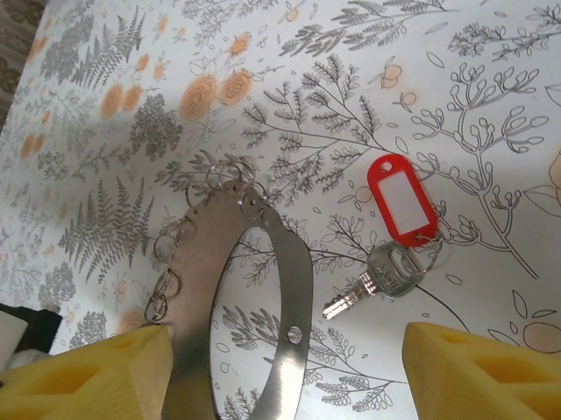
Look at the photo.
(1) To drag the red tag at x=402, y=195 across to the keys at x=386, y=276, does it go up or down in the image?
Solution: down
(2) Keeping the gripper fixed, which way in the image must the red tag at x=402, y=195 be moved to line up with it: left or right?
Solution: left
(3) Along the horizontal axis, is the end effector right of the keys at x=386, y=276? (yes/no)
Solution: no
